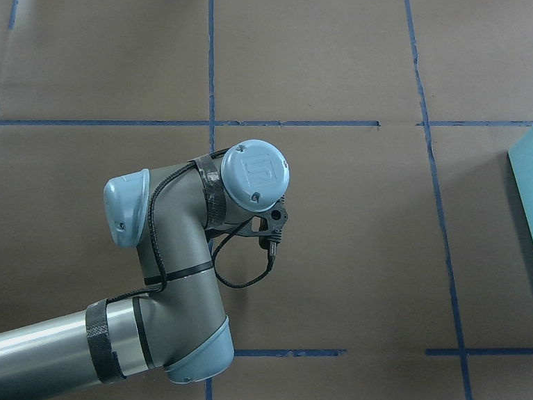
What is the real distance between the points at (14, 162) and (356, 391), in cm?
68.5
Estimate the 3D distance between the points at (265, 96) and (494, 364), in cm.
58.8
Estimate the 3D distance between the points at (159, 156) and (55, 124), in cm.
20.4
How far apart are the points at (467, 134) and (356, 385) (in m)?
0.490
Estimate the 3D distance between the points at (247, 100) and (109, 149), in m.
0.271
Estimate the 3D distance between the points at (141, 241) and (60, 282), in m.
0.359
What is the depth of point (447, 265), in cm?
80.7
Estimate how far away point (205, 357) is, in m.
0.479
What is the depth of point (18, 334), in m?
0.479
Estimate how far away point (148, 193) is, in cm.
48.9
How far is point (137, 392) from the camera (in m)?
0.735
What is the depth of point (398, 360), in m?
0.757
